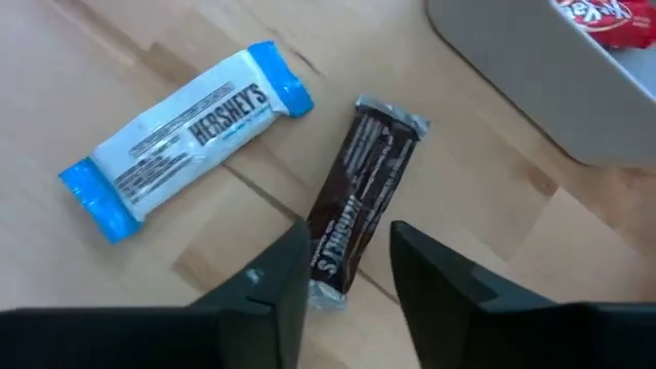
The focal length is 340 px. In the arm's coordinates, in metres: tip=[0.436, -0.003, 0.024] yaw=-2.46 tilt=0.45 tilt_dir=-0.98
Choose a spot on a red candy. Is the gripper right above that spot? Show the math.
Red candy: at (618, 22)
Where the gripper would land: (352, 235)
Offset right in the picture: about 0.112 m
Offset up in the picture: about 0.088 m
Picture right, in the arm's axes = (cos(yaw), sin(yaw)) = (cos(-2.46), sin(-2.46)) = (-0.777, -0.630)
Picture up, in the arm's axes = (-sin(yaw), cos(yaw)) = (0.630, -0.777)
Move = offset right * picture right + offset up * picture up = 0.112 * (-0.777, -0.630) + 0.088 * (0.630, -0.777) = (-0.032, -0.139) m
New position = tip + move = (0.436, -0.003) + (-0.032, -0.139) = (0.404, -0.142) m
Length of the move = sqrt((-0.032)^2 + (-0.139)^2) = 0.143 m
Lined up (within 0.02 m)? 0.143 >= 0.02, so no
